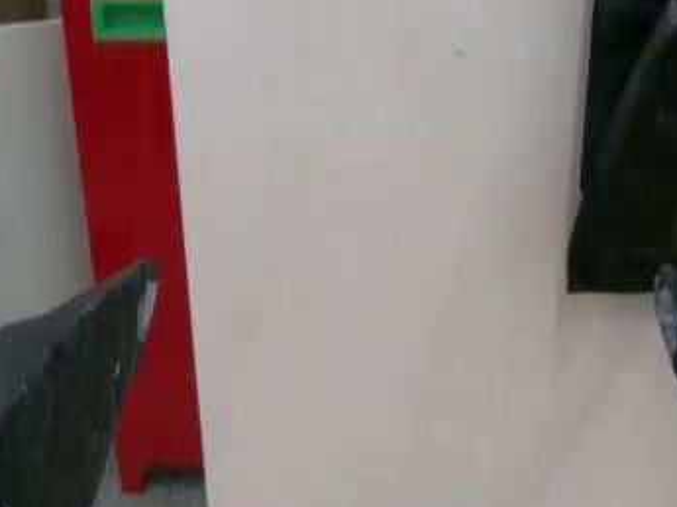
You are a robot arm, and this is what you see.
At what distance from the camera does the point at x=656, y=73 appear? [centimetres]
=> 52.3 cm or so.
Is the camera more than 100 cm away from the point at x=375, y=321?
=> no
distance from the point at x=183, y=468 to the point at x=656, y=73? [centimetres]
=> About 73.3 cm apart.
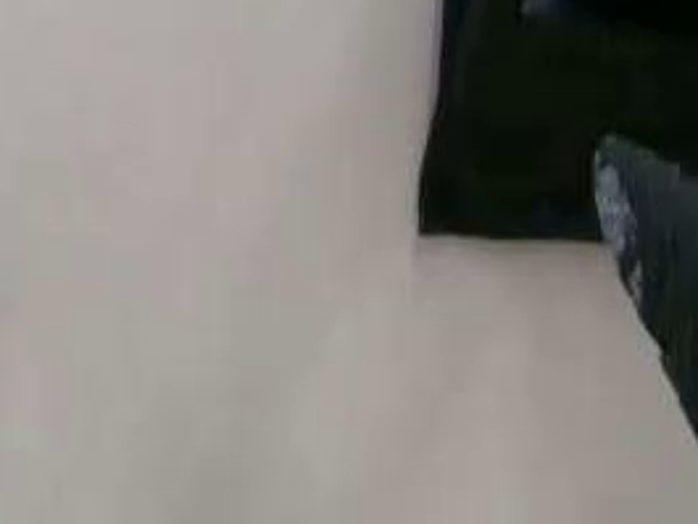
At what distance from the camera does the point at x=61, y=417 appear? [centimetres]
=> 66.5 cm or so.
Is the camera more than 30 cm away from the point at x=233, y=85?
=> yes
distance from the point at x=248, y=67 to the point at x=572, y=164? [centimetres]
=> About 22.3 cm apart.
